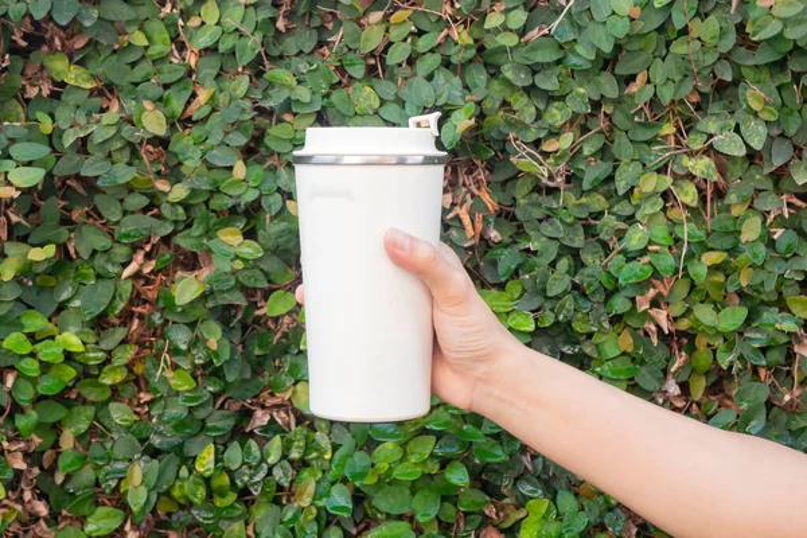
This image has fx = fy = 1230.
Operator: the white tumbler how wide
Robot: Just about 8.2 cm.
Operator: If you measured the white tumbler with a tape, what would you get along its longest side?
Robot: That's around 17.9 cm.
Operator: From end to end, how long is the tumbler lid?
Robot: Looks like 8.4 cm.
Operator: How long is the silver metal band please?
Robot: I'd guess 9.1 cm.
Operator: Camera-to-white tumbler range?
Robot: 74.7 cm.
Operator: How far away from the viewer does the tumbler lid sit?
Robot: Close to 72.8 cm.
